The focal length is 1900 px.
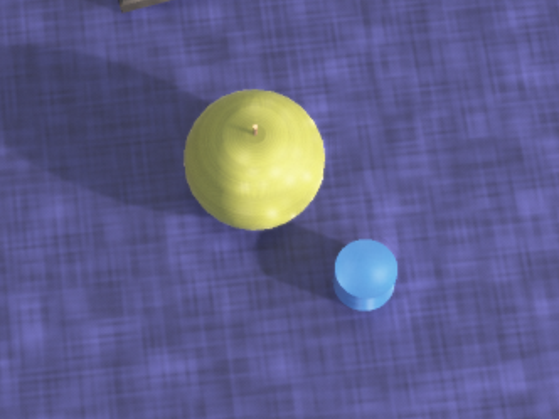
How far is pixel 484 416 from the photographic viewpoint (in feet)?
3.657

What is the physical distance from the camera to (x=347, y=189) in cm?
116.4

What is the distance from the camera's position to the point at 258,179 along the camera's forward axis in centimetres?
108.9

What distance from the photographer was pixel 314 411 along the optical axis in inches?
43.81

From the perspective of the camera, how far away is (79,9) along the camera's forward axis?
1.204 m

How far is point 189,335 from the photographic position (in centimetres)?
112.7

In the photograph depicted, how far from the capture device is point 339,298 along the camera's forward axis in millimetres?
1138

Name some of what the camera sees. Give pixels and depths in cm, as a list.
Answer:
- cylinder (364,275): 112.0 cm
